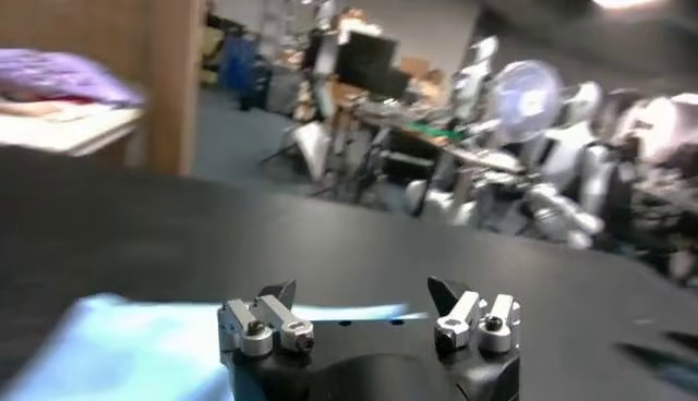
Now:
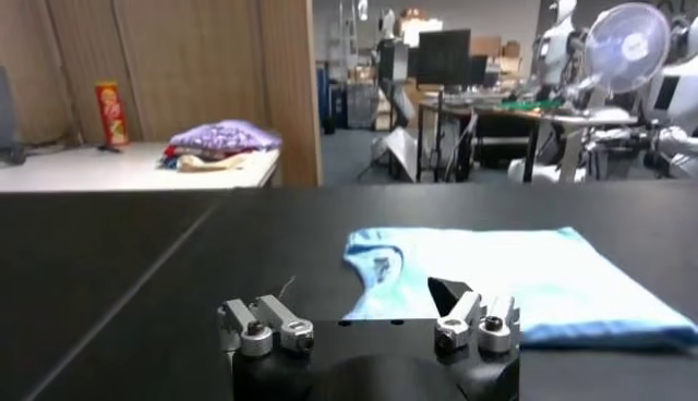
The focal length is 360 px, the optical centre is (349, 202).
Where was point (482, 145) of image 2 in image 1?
[390, 159]
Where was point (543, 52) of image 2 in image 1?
[458, 86]
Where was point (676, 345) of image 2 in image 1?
out of view
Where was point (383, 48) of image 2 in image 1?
[312, 36]
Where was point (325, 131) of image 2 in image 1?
[240, 106]
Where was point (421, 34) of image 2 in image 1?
[352, 33]
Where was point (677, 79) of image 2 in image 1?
[555, 141]
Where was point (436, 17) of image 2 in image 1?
[377, 25]
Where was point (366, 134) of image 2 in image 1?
[282, 120]
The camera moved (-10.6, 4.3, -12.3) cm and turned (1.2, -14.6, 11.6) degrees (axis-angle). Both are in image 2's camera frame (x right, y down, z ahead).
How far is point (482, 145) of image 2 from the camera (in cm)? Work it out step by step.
In image 1: (390, 159)
Lens distortion: small
Corrected for the turn = (390, 159) rotated by (-1.2, 14.6, -11.6) degrees = (477, 147)
Disparity in x = 477 - 482 = -5 px, too small to triangulate
Estimated depth ≈ 400.2 cm
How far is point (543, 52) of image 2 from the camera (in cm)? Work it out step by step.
In image 1: (458, 86)
Lens distortion: small
Corrected for the turn = (458, 86) rotated by (-1.2, 14.6, -11.6) degrees = (538, 51)
Disparity in x = 538 - 543 = -5 px, too small to triangulate
Estimated depth ≈ 264.3 cm
